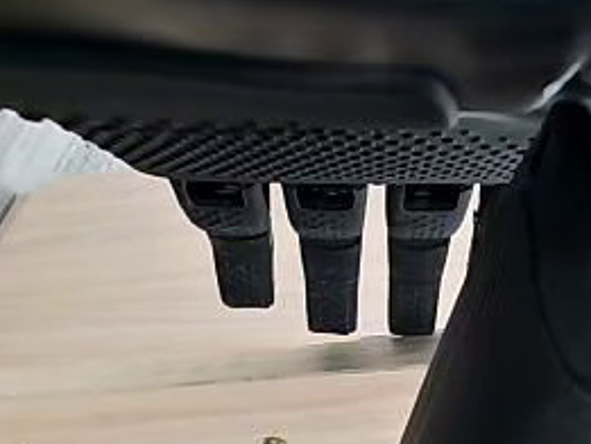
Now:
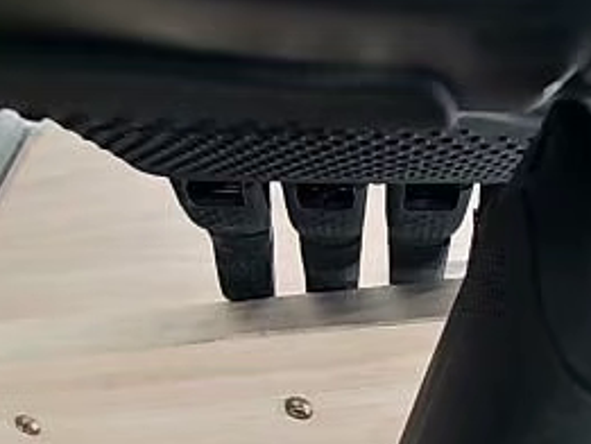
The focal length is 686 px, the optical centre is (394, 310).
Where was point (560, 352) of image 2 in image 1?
on the gripper
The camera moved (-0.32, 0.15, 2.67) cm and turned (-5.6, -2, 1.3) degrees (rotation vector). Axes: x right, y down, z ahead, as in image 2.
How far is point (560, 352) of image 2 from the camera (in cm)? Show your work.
Match in image 1: it moves with the camera, so can't triangulate
Depth ≈ 5.5 cm
